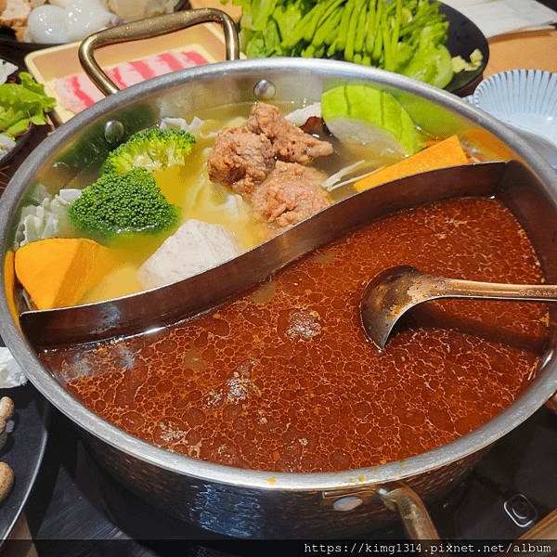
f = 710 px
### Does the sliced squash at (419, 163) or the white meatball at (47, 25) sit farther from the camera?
The white meatball

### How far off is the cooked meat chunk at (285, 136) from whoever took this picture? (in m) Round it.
0.45 m

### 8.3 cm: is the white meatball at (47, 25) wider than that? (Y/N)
N

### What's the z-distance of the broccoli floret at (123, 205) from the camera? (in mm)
401 mm

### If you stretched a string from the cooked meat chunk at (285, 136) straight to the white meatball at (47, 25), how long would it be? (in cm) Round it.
26 cm

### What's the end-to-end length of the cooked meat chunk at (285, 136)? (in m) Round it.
0.06 m

